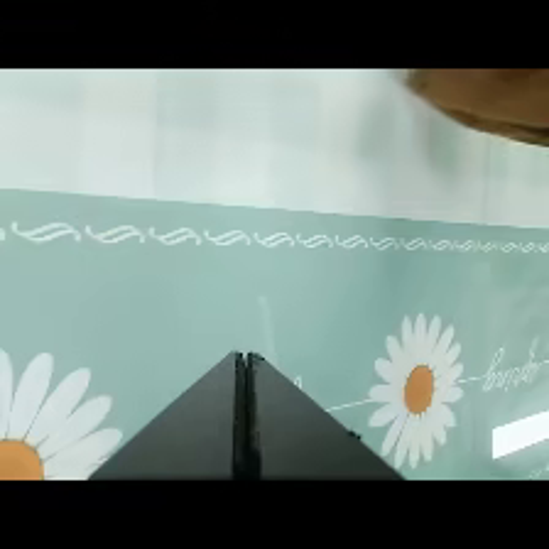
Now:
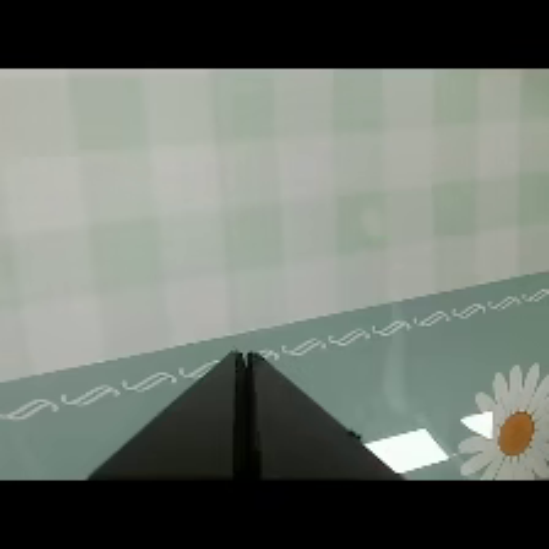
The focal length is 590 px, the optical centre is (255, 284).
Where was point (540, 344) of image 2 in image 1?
[441, 296]
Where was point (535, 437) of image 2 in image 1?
[435, 396]
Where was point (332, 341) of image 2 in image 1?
[257, 240]
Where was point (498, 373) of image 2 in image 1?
[406, 317]
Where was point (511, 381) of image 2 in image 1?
[416, 329]
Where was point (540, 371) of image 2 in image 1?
[441, 323]
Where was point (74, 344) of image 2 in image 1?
out of view
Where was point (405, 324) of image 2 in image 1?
[328, 240]
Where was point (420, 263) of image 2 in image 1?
[344, 178]
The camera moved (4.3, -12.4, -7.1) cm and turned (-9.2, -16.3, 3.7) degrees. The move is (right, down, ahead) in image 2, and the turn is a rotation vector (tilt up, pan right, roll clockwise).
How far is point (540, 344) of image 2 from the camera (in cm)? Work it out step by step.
In image 1: (441, 296)
Lens distortion: small
Without the rotation = (441, 296) rotated by (9.2, 16.3, -3.7) degrees = (651, 175)
Parallax in y = 175 - 344 = -169 px
Pixels from centre = 175 - 284 = -109 px
Depth = (focal length * move down - pixels from centre * move ahead) / parallax = (590 * (-12.4) - (-109) * (-7.1)) / (-169) = (-7316 - 773.9) / (-169) = -8089.9 / (-169) = 47.9 cm
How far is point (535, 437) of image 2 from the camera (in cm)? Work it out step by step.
In image 1: (435, 396)
Lens distortion: small
Without the rotation = (435, 396) rotated by (9.2, 16.3, -3.7) degrees = (642, 289)
Parallax in y = 289 - 437 = -148 px
Pixels from centre = 289 - 284 = 5 px
Depth = (focal length * move down - pixels from centre * move ahead) / parallax = (590 * (-12.4) - 5 * (-7.1)) / (-148) = (-7316 - (-35.5)) / (-148) = -7280.5 / (-148) = 49.2 cm
